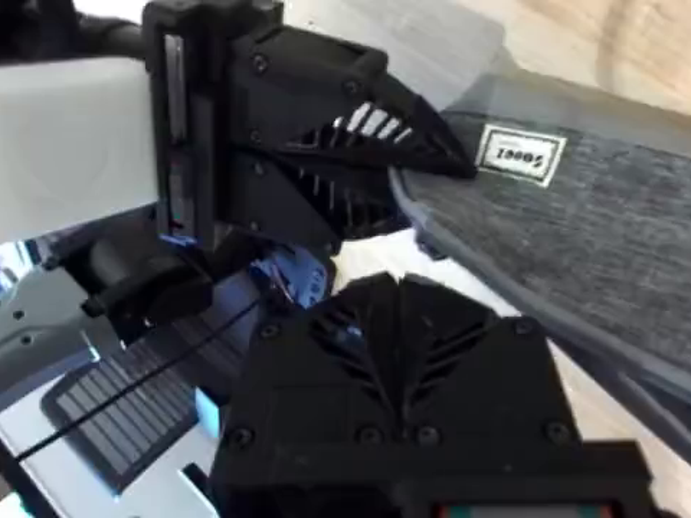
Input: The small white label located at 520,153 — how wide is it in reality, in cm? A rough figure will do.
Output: Just about 2cm.
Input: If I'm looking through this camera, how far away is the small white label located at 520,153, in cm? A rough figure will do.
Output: The depth is 22cm.
